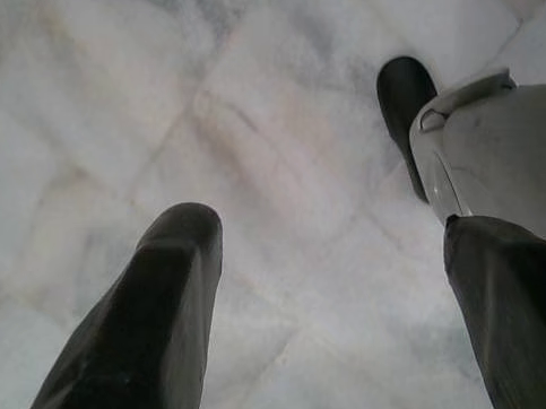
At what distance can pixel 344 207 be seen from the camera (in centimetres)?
63.2

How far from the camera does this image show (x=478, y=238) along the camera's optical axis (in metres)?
0.09

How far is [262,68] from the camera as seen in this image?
60.8 centimetres

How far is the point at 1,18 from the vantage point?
0.66 m

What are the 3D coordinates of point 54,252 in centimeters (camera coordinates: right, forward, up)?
(-34.9, 75.5, -7.6)

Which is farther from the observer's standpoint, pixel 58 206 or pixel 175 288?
pixel 58 206

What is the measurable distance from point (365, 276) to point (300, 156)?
0.19 m

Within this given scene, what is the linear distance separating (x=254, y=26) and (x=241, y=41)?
0.086 ft

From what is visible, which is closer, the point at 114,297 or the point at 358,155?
the point at 114,297

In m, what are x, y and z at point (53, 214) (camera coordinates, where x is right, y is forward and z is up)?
(-0.342, 0.733, -0.015)

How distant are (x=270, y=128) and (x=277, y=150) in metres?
0.03

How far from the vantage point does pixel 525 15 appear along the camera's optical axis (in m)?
0.53

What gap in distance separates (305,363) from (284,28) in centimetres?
48.1

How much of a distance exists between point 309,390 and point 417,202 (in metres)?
0.33

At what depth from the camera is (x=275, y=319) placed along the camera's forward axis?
2.275 ft

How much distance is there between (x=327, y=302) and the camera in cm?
66.9

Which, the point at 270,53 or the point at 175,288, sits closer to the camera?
the point at 175,288

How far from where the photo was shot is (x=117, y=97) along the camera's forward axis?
2.162ft

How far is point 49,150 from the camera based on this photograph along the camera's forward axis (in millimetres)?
704

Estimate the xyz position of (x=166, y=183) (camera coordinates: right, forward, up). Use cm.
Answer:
(-15.4, 67.8, 3.1)

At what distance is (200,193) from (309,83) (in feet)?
0.73
